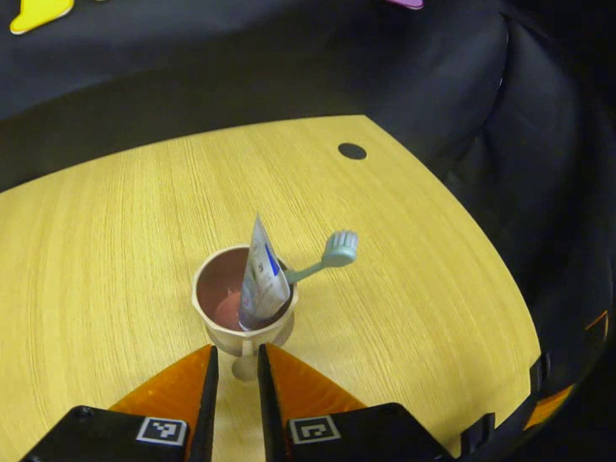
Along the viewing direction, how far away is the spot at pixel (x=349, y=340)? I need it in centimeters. 26.2 cm.
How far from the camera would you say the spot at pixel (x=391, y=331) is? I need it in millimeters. 278 mm.
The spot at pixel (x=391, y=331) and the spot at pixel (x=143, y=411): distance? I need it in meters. 0.269 m.
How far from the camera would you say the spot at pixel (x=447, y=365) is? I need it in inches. 10.3 in.
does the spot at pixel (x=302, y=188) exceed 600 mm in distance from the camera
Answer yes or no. No.
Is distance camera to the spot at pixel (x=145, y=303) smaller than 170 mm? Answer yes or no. No.
